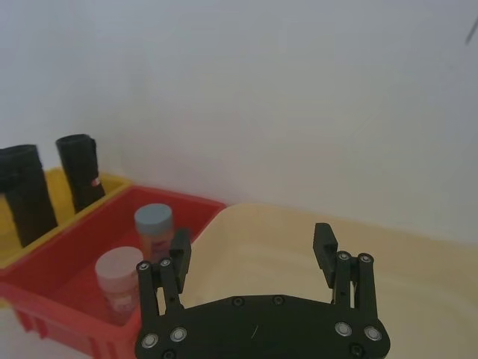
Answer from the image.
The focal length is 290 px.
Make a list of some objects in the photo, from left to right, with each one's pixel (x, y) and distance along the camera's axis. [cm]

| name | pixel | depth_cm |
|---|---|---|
| yellow plastic bin | [11, 250] | 43.4 |
| black cylindrical object | [23, 183] | 35.2 |
| red plastic bin | [54, 292] | 36.5 |
| black cylindrical object | [78, 152] | 41.1 |
| bottle with pink lid | [116, 270] | 29.7 |
| bottle with gray lid | [154, 222] | 37.6 |
| beige plastic bin | [427, 289] | 37.7 |

